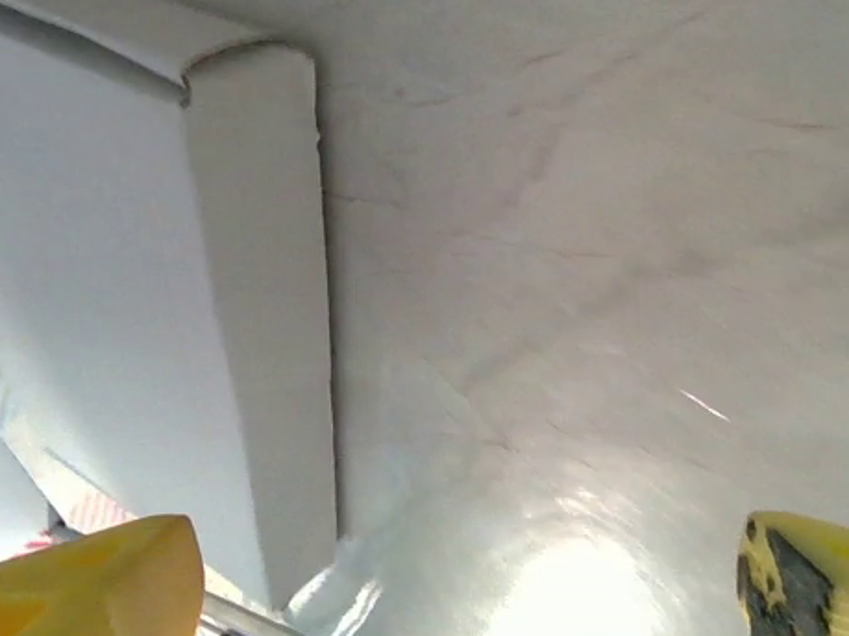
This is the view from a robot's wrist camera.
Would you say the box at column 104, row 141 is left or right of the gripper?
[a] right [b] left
[b]
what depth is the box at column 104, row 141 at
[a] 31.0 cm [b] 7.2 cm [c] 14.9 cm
[c]
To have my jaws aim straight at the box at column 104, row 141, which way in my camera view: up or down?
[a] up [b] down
[a]
